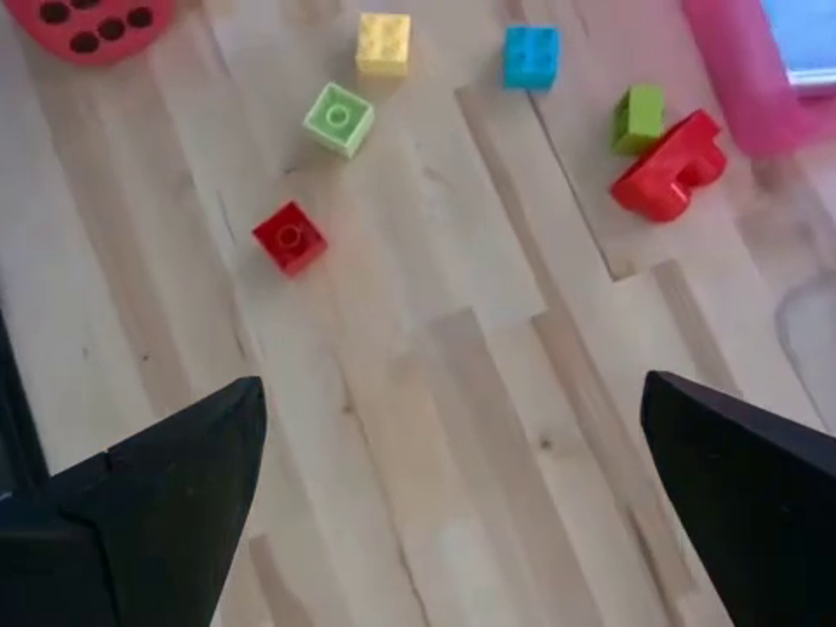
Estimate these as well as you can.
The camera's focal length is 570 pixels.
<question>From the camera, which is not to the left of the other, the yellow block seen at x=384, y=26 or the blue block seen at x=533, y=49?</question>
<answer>The blue block.</answer>
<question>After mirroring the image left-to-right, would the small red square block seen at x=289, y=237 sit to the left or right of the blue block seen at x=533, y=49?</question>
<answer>Right.</answer>
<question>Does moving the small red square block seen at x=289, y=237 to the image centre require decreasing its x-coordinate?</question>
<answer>No.</answer>
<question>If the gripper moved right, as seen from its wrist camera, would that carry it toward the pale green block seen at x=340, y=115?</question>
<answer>No.</answer>
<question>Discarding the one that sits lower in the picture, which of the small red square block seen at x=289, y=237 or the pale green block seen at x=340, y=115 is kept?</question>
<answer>The pale green block.</answer>
